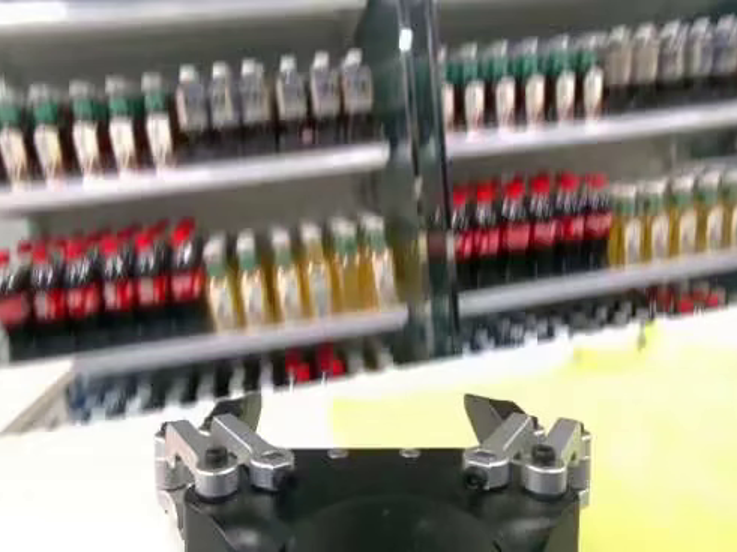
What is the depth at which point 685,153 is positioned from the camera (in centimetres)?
126.3

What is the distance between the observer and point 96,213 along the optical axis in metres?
0.98

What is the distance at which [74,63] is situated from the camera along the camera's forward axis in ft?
3.03

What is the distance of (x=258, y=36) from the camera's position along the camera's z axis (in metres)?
1.00

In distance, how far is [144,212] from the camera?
39.52 inches

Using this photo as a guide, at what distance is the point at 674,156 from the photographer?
1.25 metres
